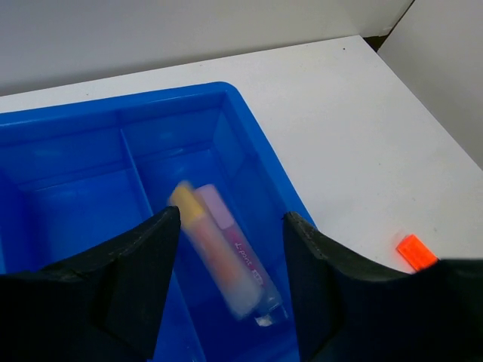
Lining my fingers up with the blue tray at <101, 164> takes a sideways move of 11.0 cm left.
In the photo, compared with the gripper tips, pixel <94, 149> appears higher.
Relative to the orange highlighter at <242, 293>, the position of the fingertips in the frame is higher.
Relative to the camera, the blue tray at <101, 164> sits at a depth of 24.2 cm.
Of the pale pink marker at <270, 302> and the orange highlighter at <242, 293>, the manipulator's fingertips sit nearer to the orange highlighter.
